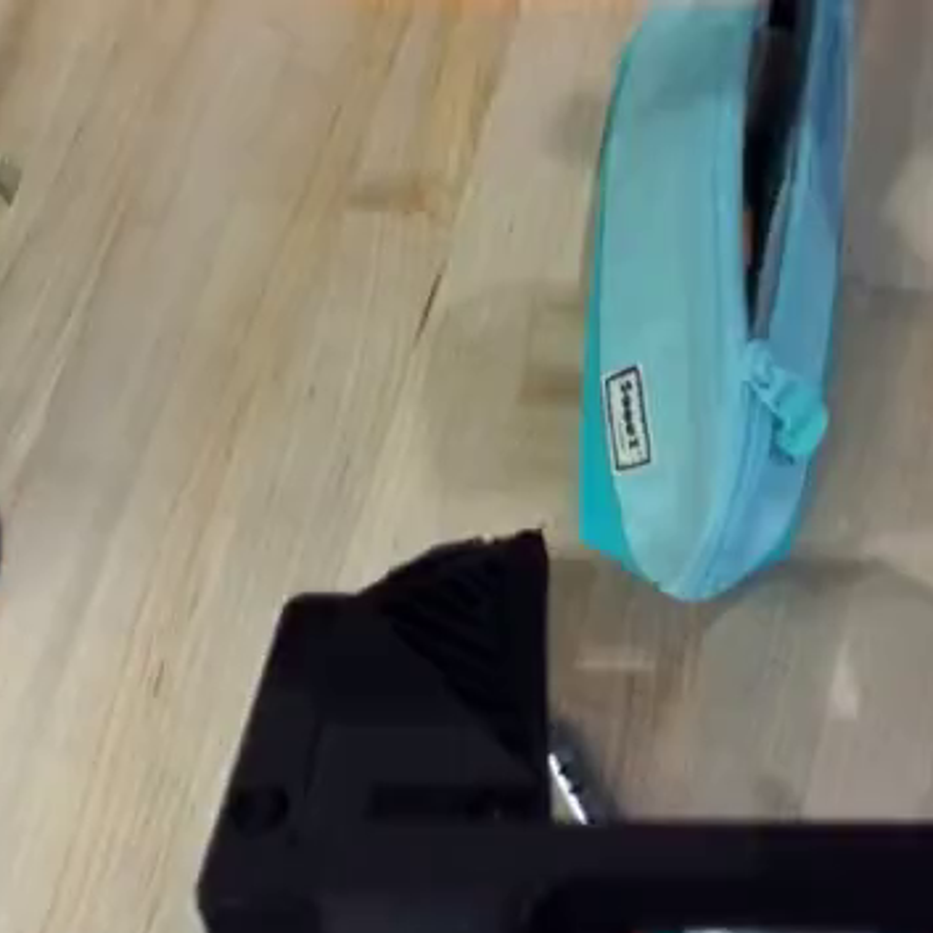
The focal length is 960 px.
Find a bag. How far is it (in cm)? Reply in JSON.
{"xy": [707, 352], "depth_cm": 27.7}
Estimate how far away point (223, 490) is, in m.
0.37
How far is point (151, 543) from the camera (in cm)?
37.1
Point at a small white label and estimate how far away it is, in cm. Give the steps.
Pixel: (625, 387)
Edge pixels: (620, 370), (634, 467)
Span in the image = √((634 − 620)² + (467 − 370)²) = 98 px
Actual span ≈ 3.2 cm
Distance = focal length × actual span / span in the image = 960 × 3.2 / 98 = 31.3 cm
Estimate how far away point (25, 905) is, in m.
0.35
